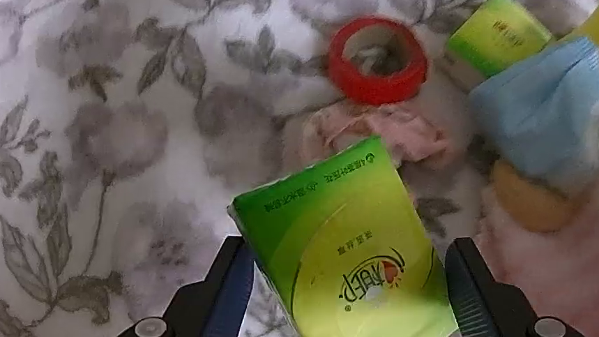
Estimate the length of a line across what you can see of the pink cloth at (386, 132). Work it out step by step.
True size ≈ 7.3 cm
Endpoints: (302, 131), (446, 133)
Size in the image = sqrt((446 - 302)^2 + (133 - 131)^2) = 144 px
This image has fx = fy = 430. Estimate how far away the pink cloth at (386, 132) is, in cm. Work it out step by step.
Distance from the camera = focal length * true size / size in the image = 430 * 7.3 / 144 = 21.8 cm
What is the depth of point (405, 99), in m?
0.226
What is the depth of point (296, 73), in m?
0.241
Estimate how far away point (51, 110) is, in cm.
21.9
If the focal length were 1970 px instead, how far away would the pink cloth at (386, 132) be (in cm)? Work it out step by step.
Distance from the camera = focal length * true size / size in the image = 1970 * 7.3 / 144 = 99.9 cm
